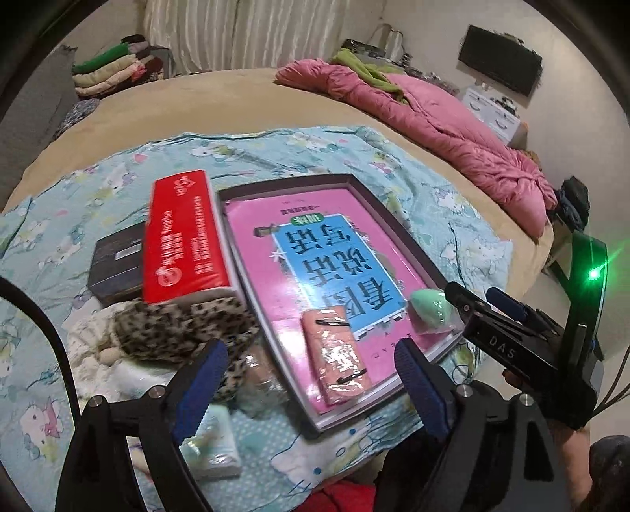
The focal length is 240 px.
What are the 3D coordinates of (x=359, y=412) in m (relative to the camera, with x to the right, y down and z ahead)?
(0.038, 0.112, 0.173)

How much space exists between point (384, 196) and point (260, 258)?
0.249 metres

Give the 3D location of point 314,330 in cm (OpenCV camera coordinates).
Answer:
(0.1, 5.1, 22.2)

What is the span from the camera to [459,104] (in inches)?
29.73

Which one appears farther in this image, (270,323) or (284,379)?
(270,323)

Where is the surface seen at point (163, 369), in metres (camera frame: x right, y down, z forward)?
(-0.106, 0.066, 0.138)

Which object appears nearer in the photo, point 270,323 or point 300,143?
point 270,323

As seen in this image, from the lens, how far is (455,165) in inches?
23.86

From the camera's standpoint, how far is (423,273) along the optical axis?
1.003 feet

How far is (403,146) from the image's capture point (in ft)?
2.025

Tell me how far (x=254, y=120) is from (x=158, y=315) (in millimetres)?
616

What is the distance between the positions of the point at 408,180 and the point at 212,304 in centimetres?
45.4

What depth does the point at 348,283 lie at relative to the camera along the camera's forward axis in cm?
28.0

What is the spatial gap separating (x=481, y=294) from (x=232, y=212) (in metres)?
0.388

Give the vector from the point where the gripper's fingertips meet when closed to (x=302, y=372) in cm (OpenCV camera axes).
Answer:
(-0.9, 5.5, 8.0)

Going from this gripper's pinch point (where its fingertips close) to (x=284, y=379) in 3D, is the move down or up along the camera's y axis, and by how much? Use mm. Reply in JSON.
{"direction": "down", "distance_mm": 47}

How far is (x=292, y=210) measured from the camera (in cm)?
33.5

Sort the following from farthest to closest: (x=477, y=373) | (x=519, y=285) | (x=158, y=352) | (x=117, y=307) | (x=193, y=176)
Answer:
1. (x=519, y=285)
2. (x=477, y=373)
3. (x=193, y=176)
4. (x=117, y=307)
5. (x=158, y=352)

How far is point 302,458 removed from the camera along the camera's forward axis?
16.4 centimetres

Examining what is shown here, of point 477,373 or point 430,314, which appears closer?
point 430,314

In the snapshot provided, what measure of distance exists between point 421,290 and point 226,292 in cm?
21.3

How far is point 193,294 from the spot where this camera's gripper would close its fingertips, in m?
0.087

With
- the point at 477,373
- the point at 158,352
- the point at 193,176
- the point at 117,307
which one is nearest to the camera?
the point at 158,352

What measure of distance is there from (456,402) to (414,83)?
1280mm

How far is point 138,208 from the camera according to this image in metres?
0.304

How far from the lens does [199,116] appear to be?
52.8 cm

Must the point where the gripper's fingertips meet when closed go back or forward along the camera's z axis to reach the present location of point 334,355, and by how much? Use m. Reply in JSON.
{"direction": "forward", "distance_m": 0.075}
